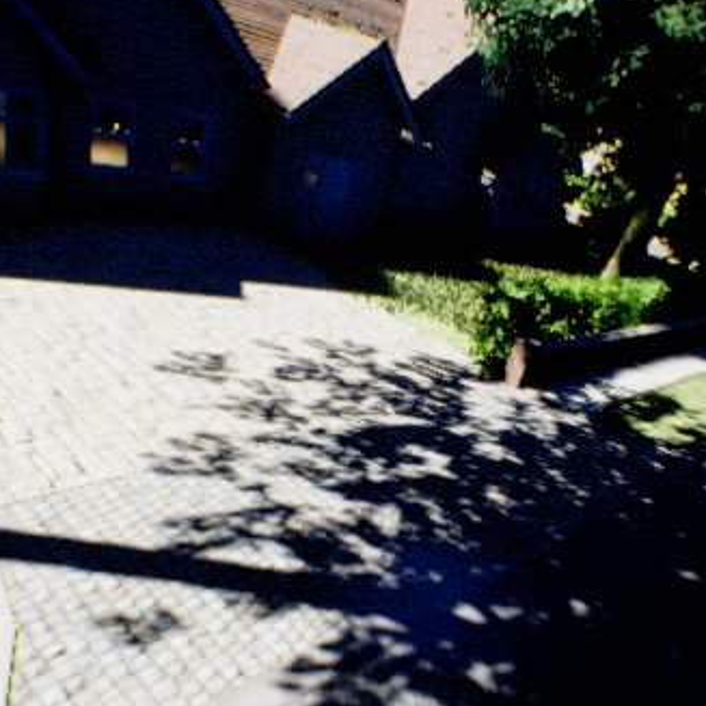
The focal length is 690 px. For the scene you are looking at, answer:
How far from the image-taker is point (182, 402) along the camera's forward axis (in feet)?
32.6

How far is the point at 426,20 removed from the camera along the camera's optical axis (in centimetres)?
2494

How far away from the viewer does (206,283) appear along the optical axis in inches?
581

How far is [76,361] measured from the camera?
10.3m

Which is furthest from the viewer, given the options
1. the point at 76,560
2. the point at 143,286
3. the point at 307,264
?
the point at 307,264

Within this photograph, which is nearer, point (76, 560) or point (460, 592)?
point (76, 560)

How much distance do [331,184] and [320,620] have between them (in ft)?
51.2

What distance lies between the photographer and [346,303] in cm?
1590

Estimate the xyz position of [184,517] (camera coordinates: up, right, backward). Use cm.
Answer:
(-181, -181, -752)

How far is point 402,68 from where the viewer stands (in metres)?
23.3

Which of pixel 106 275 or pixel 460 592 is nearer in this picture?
pixel 460 592

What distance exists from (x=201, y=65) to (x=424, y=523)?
13.5 meters

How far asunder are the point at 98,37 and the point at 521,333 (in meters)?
10.8

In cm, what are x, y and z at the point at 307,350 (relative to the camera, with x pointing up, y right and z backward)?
(-2, -79, -1280)

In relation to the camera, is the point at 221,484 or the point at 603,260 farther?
the point at 603,260

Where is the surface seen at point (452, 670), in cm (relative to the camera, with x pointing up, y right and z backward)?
(-306, 96, -627)

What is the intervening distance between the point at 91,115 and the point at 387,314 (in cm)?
774

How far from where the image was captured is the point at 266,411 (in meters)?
10.3

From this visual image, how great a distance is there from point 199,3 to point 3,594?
1482cm

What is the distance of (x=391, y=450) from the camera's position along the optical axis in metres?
10.0

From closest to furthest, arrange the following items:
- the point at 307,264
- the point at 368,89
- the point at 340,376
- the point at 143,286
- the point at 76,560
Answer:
1. the point at 76,560
2. the point at 340,376
3. the point at 143,286
4. the point at 307,264
5. the point at 368,89

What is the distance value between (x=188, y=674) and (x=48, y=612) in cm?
134

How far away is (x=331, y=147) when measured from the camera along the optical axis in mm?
19749
